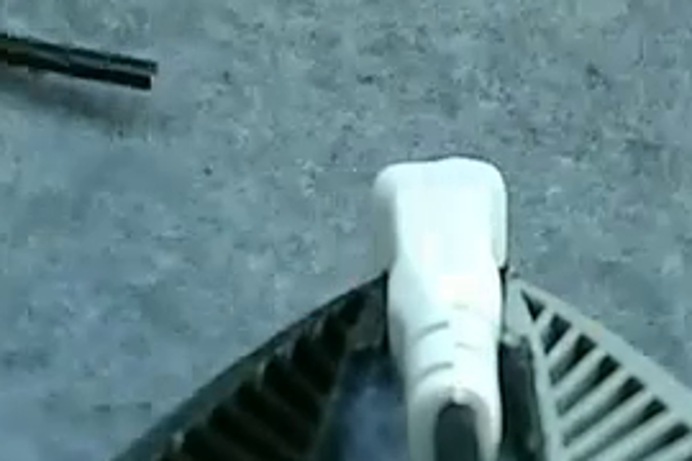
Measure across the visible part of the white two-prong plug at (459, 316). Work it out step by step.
Real size: about 1.2 cm
Edge pixels: (388, 323), (503, 313)
Size in the image = sqrt((503 - 388)^2 + (323 - 313)^2) = 115 px
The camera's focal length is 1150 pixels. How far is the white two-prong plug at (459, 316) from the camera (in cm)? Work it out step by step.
Depth = focal length * real size / size in the image = 1150 * 1.2 / 115 = 12.0 cm
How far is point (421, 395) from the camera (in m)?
0.110
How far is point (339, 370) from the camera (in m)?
0.113
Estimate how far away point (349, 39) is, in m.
0.206
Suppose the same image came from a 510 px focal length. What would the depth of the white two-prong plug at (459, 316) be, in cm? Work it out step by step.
Depth = focal length * real size / size in the image = 510 * 1.2 / 115 = 5.3 cm
